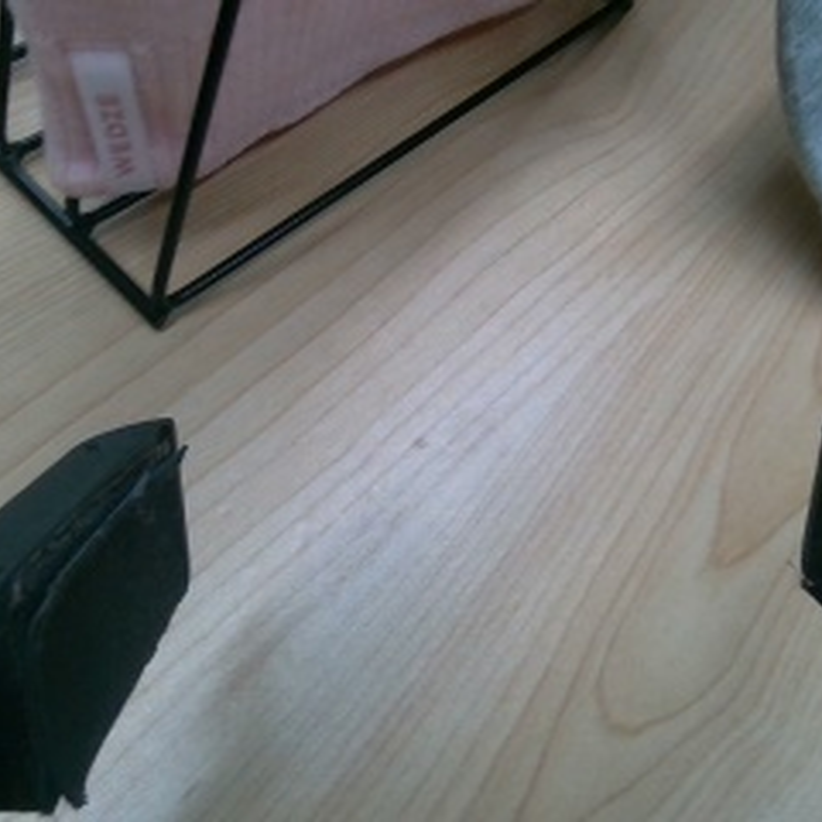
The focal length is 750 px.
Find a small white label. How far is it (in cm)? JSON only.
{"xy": [97, 66], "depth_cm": 13.8}
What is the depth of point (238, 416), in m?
0.164
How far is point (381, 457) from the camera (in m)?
0.163
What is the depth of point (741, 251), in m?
0.201
